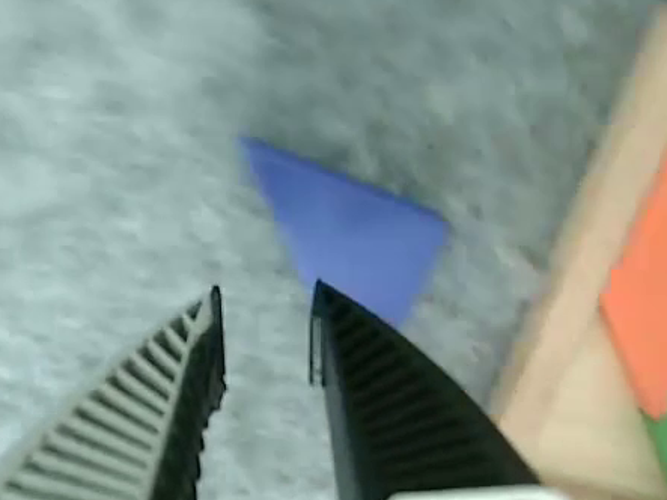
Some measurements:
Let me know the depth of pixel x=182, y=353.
Approx. 10.3cm
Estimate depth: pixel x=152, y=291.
Approx. 15.1cm
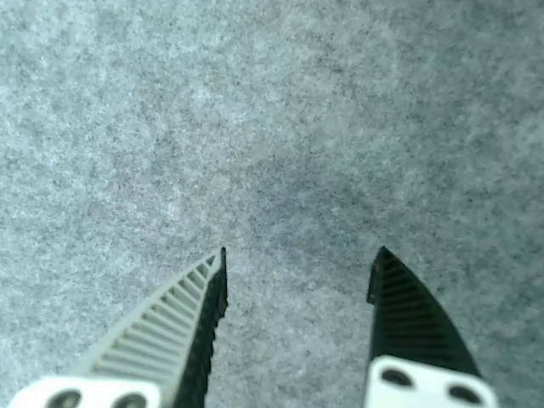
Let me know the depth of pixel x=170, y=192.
Approx. 14.4cm
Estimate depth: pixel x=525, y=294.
Approx. 14.4cm
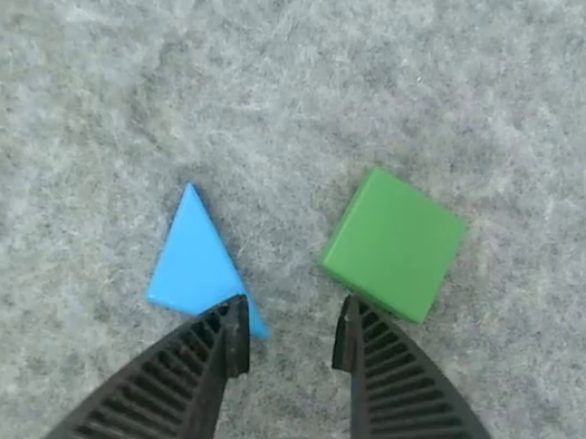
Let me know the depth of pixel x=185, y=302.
Approx. 13.5cm
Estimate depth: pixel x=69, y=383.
Approx. 13.0cm
